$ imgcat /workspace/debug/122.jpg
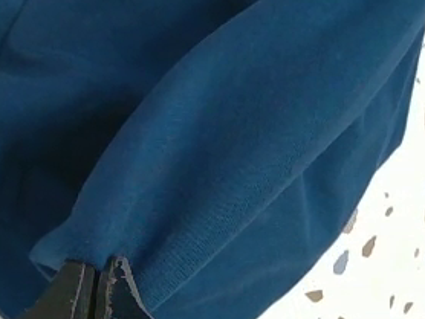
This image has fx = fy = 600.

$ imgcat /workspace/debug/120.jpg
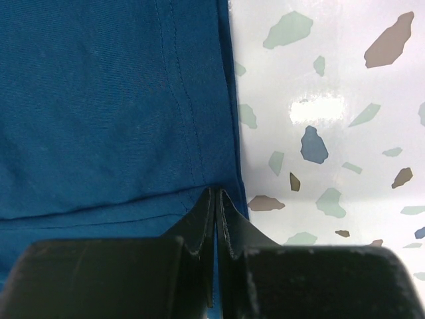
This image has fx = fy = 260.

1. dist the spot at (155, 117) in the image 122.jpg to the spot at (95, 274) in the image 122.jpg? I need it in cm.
5.3 cm
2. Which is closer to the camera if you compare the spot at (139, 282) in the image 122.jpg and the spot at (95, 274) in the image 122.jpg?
the spot at (95, 274) in the image 122.jpg
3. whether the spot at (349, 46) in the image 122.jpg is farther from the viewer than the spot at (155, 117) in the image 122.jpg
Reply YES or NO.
YES
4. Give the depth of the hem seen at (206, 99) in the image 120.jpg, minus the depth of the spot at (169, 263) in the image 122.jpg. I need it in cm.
-2.5 cm
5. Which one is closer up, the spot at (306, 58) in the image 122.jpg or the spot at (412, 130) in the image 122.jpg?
the spot at (306, 58) in the image 122.jpg
